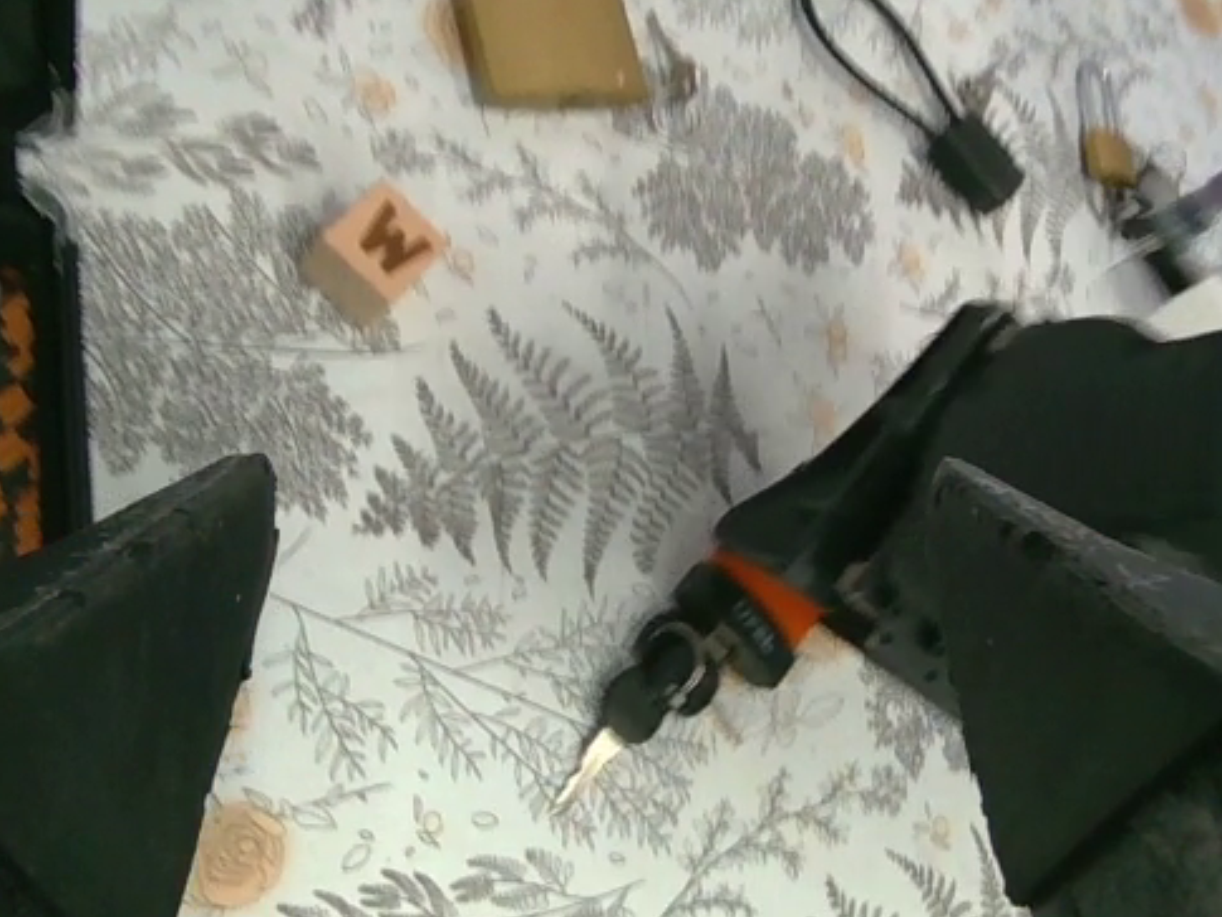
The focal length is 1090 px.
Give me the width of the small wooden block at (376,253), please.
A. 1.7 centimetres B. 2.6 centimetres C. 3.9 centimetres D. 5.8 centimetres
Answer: C.
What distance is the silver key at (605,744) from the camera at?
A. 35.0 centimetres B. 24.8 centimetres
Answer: A.
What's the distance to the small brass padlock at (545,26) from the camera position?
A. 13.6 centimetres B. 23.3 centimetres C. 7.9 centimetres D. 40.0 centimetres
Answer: D.
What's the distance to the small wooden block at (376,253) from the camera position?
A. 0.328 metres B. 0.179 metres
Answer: A.
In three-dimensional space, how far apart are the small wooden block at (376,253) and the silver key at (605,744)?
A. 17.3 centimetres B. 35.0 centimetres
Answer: A.
